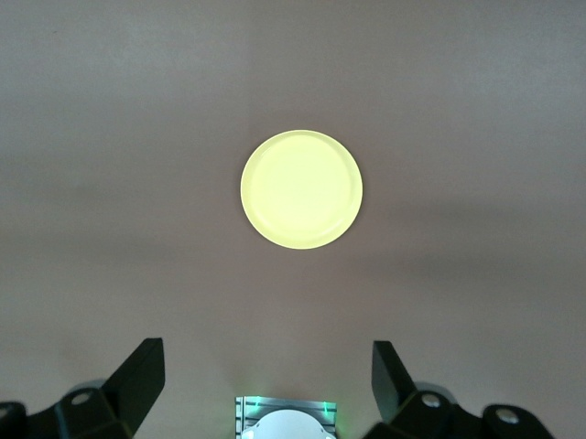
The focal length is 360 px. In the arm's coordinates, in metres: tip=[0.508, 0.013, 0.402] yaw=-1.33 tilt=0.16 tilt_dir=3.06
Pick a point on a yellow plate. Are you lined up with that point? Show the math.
Yellow plate: at (302, 182)
Where the gripper would land: (298, 189)
Gap right in the picture: about 0.006 m
Gap up in the picture: about 0.011 m
Picture right, in the arm's axes = (cos(yaw), sin(yaw)) = (cos(-1.33), sin(-1.33)) = (0.238, -0.971)
Picture up, in the arm's axes = (-sin(yaw), cos(yaw)) = (0.971, 0.238)
Move = gap right * picture right + gap up * picture up = 0.006 * (0.238, -0.971) + 0.011 * (0.971, 0.238) = (0.012, -0.003) m
New position = tip + move = (0.508, 0.013) + (0.012, -0.003) = (0.520, 0.010) m
Length of the move = sqrt(0.012^2 + (-0.003)^2) = 0.012 m
Lined up (within 0.02 m)? 0.012 < 0.02, so yes
